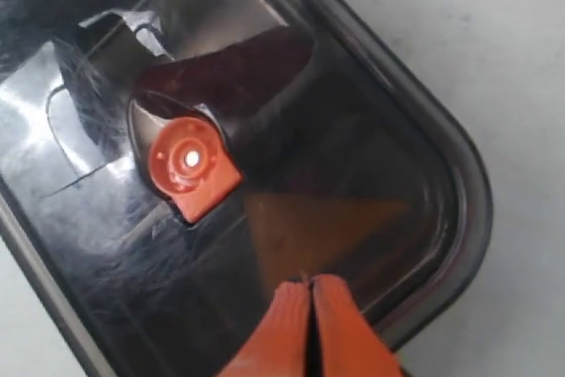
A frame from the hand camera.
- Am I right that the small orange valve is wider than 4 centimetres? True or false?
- false
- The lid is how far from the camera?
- about 17.8 centimetres
